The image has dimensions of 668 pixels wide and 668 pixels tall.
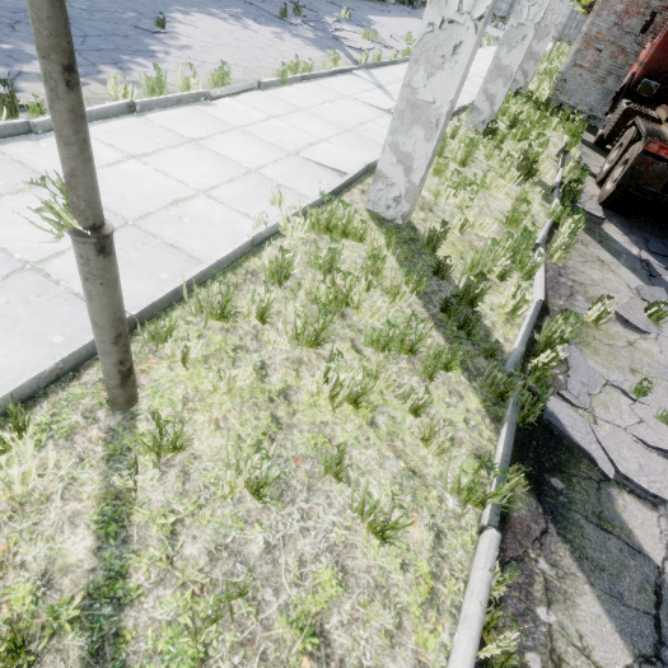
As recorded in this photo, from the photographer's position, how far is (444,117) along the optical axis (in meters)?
4.45

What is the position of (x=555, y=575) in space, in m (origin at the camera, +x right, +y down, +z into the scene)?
(1.42, 1.54, 2.56)

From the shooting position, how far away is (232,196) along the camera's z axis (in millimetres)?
4893

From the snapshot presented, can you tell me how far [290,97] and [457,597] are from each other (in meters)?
8.65

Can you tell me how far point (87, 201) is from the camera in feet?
5.64

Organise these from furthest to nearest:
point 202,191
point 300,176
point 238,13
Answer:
point 238,13
point 300,176
point 202,191

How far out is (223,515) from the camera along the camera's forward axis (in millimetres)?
2394

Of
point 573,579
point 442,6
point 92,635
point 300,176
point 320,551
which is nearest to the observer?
point 92,635

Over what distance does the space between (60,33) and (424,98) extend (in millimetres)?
4001

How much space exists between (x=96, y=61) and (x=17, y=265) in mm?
5513

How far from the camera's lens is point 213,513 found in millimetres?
2391

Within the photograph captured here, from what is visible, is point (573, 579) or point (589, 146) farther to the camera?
point (589, 146)

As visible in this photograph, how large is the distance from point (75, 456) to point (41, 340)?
986 mm

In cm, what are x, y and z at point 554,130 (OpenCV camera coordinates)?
(678, -627, 1208)

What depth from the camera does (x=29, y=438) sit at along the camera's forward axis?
247cm

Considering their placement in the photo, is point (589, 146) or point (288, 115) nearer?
point (288, 115)

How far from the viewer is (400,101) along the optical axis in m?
4.57

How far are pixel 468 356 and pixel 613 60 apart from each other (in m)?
15.8

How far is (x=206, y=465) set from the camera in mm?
2579

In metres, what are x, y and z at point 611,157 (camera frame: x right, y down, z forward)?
(6.35, -4.05, 8.94)

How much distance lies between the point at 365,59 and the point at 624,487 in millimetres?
13018

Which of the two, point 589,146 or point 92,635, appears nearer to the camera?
point 92,635

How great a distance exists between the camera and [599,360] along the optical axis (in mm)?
4302
